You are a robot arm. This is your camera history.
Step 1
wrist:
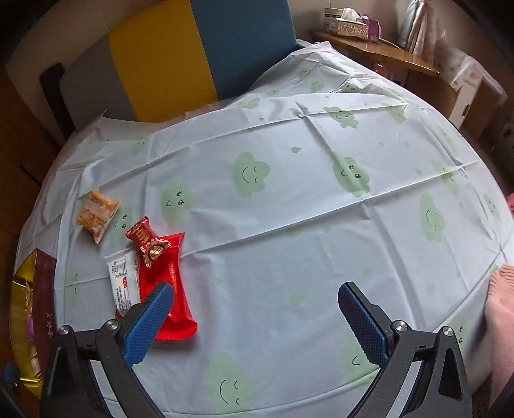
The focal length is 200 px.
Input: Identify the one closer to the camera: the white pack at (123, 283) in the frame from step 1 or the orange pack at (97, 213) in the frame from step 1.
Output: the white pack
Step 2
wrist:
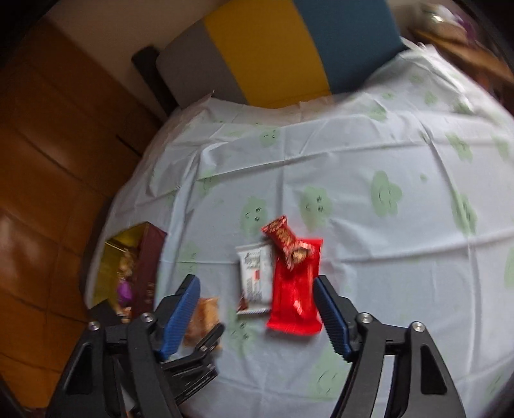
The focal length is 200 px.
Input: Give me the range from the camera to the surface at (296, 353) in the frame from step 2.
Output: 184 mm
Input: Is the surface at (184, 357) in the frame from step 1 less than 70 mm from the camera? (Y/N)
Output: N
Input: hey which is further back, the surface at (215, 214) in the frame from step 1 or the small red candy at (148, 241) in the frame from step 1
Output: the surface at (215, 214) in the frame from step 1
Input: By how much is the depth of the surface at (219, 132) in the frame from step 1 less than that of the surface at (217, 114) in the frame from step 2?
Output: 373 mm
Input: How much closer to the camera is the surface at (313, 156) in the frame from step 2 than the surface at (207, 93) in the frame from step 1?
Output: 379 mm
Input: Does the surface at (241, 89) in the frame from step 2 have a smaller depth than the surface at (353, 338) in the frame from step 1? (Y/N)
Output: N
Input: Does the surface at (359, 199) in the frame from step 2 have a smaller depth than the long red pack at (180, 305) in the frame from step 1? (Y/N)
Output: N
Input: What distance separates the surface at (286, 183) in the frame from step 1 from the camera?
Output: 219 mm
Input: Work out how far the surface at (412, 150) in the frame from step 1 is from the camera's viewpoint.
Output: 219 mm
